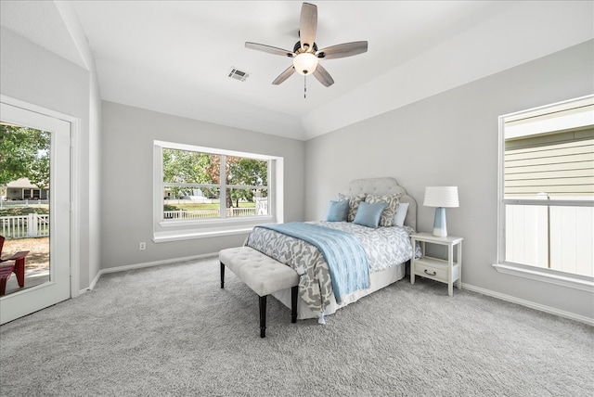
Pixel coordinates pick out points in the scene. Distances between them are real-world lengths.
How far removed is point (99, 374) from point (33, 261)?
1592mm

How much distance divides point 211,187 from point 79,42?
8.81 feet

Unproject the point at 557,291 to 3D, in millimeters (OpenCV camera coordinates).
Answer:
(2487, 891, 2076)

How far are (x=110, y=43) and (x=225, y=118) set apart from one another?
1824mm

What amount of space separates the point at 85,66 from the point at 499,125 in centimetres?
464

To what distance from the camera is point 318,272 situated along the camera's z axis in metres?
1.92

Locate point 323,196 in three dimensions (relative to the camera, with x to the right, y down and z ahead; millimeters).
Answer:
(589, -52, 4844)

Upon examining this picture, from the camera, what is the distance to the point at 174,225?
4012mm

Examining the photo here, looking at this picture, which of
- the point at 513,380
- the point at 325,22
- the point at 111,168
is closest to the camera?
the point at 513,380

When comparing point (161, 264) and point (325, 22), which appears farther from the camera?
point (161, 264)

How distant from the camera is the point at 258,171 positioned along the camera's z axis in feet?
16.7

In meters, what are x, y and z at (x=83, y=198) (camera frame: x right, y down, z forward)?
(-2.44, -0.01, 2.49)

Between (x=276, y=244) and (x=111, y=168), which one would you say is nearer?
(x=276, y=244)

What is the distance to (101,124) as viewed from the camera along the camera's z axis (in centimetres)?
313

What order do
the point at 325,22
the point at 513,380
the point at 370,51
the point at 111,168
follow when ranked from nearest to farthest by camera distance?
the point at 513,380, the point at 325,22, the point at 370,51, the point at 111,168

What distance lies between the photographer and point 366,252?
2.31 meters

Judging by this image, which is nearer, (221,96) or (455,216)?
(455,216)

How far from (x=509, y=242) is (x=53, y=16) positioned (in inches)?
191

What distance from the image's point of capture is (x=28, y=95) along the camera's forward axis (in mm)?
2033

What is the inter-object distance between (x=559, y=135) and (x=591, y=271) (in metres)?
1.34

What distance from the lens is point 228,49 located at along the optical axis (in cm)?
256

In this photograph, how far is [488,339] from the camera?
5.65 ft

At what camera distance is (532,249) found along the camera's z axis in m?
2.38
